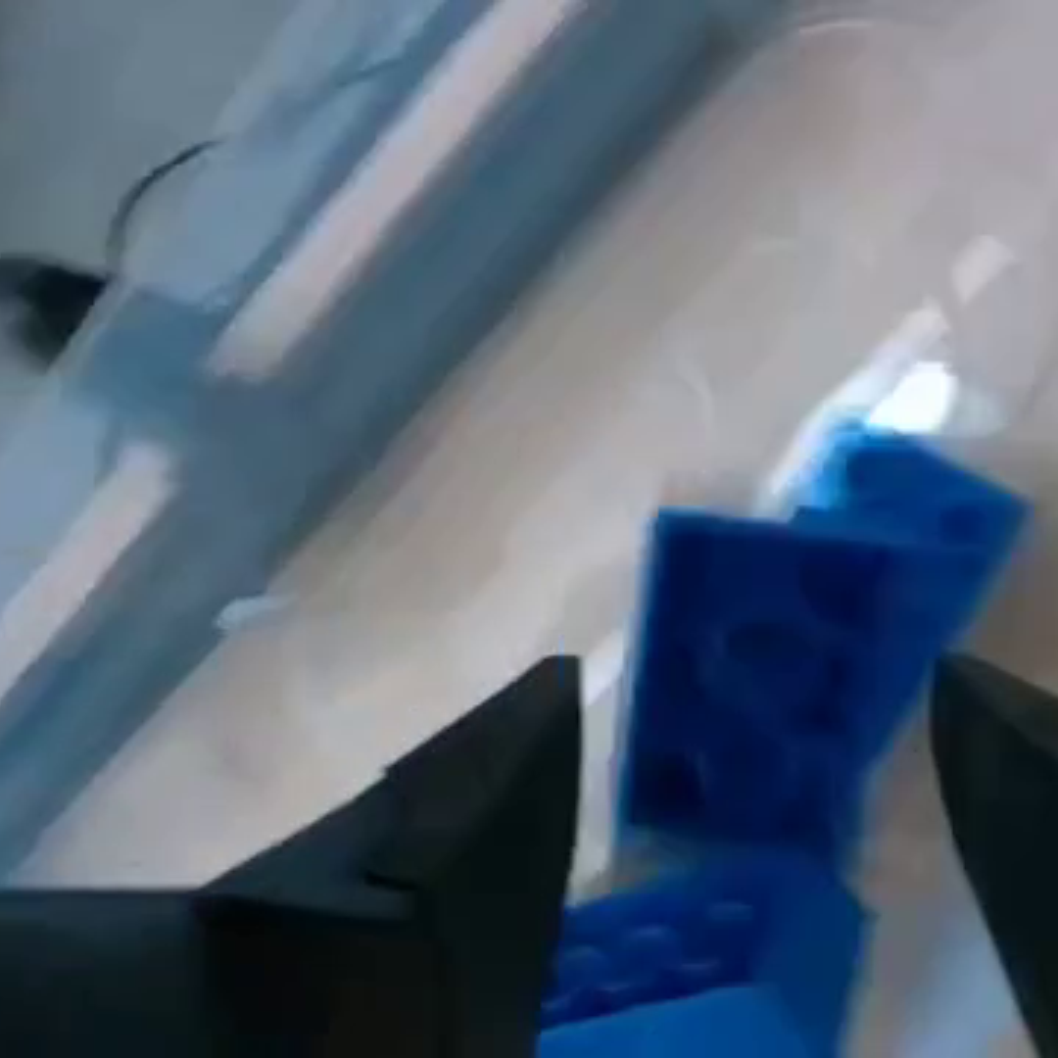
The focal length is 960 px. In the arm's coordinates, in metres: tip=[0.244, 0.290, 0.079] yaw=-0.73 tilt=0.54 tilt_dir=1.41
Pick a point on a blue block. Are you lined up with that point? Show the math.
Blue block: pixel (800, 662)
Where the gripper would land: (755, 702)
Offset right in the picture ≈ 0.005 m
Offset up in the picture ≈ 0.005 m
Picture right, in the arm's axes = (cos(yaw), sin(yaw)) = (cos(-0.73), sin(-0.73)) = (0.745, -0.667)
Picture up, in the arm's axes = (-sin(yaw), cos(yaw)) = (0.667, 0.745)
Move = offset right × picture right + offset up × picture up = 0.005 × (0.745, -0.667) + 0.005 × (0.667, 0.745) = (0.007, 0.000) m
New position = tip + move = (0.244, 0.290) + (0.007, 0.000) = (0.251, 0.290) m
Distance to move = √(0.007² + 0.000²) = 0.007 m
Lined up (within 0.02 m)? 0.007 < 0.02, so yes
